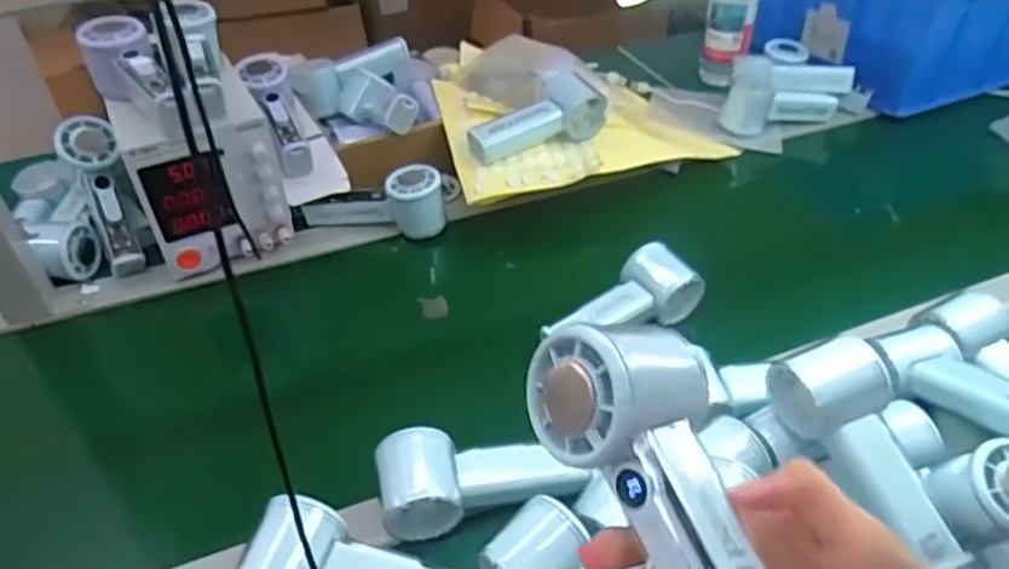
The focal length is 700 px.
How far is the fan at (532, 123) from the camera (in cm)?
76.8
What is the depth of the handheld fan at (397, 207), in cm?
74.2
